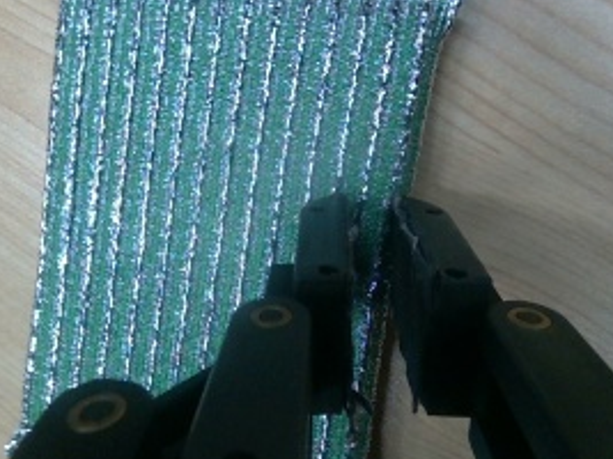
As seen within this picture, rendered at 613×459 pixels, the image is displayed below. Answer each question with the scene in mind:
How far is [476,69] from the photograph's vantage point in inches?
4.30

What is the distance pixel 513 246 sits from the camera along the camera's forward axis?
0.111 m

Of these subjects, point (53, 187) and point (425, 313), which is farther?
point (53, 187)

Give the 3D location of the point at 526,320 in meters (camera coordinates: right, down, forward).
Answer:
(0.032, 0.013, 0.071)

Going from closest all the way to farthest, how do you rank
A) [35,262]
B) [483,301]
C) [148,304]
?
1. [483,301]
2. [148,304]
3. [35,262]

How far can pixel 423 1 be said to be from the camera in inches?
3.52

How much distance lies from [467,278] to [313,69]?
5.1 centimetres

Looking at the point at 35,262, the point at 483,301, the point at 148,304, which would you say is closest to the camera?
the point at 483,301

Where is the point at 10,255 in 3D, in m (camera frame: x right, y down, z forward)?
(-0.088, 0.008, 0.151)

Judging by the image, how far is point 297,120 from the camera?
99 millimetres

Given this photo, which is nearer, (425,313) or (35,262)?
(425,313)

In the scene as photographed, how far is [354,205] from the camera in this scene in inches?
3.91

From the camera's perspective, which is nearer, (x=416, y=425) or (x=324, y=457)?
(x=324, y=457)

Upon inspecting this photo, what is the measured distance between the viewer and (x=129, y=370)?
0.412 ft

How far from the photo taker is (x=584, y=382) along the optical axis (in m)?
0.057

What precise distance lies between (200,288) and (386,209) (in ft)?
0.153

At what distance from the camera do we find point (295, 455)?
1.96 inches

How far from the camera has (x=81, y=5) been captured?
107 millimetres

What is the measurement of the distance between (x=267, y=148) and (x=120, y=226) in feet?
0.136

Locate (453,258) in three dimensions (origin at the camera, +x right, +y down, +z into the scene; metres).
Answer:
(0.022, 0.004, 0.076)

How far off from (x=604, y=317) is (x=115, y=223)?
4.42 inches

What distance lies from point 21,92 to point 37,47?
1.4cm

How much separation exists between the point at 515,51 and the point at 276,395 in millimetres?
90
